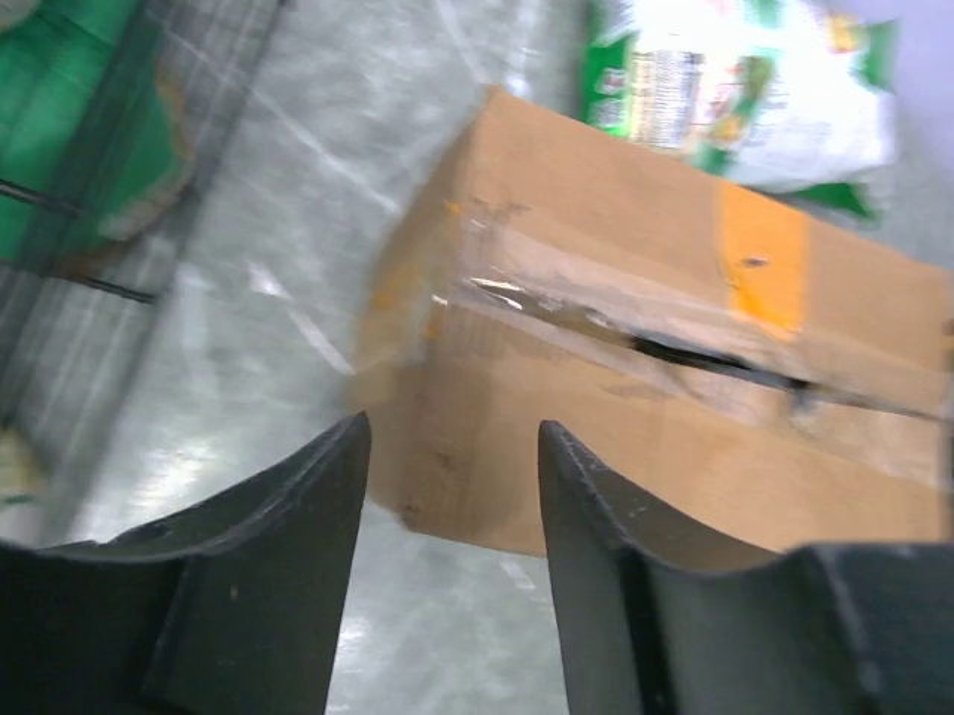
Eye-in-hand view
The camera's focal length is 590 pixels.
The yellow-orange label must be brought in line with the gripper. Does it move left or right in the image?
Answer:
left
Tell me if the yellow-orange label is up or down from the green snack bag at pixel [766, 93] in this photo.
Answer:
down
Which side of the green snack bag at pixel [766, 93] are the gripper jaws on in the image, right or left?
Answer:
left
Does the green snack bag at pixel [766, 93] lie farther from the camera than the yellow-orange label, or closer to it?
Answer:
farther
